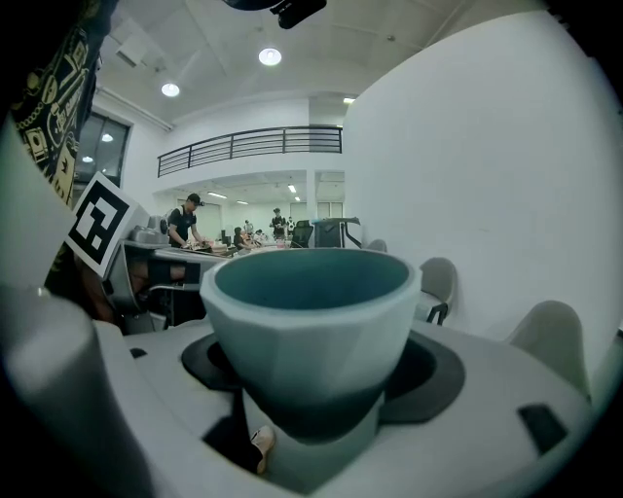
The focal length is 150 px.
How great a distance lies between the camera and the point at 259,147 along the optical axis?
3.492 meters

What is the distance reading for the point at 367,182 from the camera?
6.880 feet

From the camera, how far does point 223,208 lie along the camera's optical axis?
681.2 centimetres

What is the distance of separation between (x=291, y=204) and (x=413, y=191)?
6644 mm

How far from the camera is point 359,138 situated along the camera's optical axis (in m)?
2.226

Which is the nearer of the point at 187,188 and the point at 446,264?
the point at 446,264

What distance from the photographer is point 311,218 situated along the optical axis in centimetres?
361.0

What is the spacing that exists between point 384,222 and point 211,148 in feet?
16.831

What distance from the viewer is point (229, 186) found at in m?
4.676

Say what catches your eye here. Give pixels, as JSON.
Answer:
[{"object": "teal cup", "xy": [310, 320]}]

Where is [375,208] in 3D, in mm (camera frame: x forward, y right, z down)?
(1904, 830, -522)

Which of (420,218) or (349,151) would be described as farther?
(349,151)

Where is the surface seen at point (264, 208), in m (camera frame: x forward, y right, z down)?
(6.910, -2.463, -1.870)

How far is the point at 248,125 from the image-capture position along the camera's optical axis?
3.375 meters

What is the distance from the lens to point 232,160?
345.2 cm

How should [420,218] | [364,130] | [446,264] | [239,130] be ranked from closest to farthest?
1. [446,264]
2. [420,218]
3. [364,130]
4. [239,130]

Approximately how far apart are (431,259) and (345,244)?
1.270 metres

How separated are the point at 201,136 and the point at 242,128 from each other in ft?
5.072
